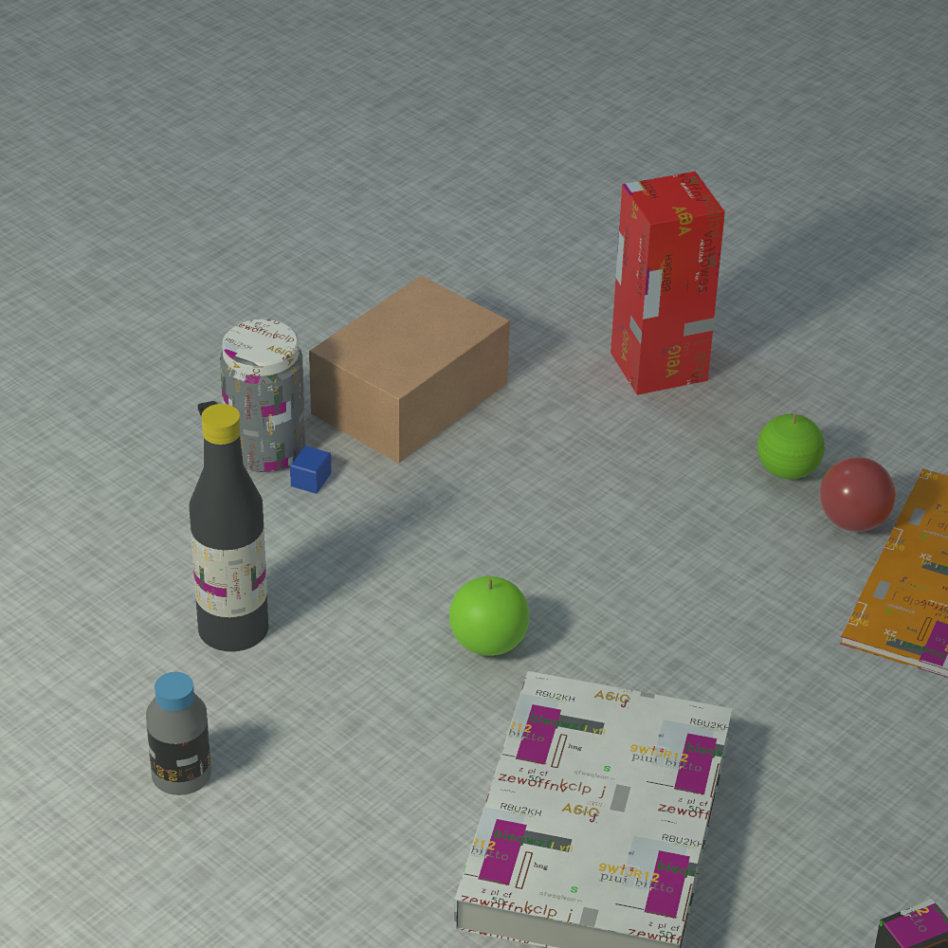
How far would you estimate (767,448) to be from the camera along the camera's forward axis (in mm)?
2251

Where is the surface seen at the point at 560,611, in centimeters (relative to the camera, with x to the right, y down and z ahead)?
(7.4, 11.8, 213.8)

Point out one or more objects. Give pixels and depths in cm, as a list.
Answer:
- bottle (178, 736): 192.6 cm
- box (409, 368): 227.0 cm

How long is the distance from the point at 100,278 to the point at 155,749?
2.295ft

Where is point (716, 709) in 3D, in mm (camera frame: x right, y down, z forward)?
(195, 190, 2004)

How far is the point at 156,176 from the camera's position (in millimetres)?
2636

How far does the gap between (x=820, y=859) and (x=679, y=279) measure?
605mm

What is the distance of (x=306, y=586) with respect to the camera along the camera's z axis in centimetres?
215.7

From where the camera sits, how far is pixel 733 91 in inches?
109.79

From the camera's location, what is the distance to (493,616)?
2055 mm

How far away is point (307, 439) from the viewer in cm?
230.9

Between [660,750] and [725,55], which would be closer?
[660,750]

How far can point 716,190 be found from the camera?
8.653ft

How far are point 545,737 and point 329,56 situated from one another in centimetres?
111.5

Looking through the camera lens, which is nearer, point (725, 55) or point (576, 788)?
point (576, 788)

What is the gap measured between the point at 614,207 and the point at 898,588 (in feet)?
2.068

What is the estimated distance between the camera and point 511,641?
2.068 meters

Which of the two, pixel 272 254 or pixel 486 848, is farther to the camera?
pixel 272 254
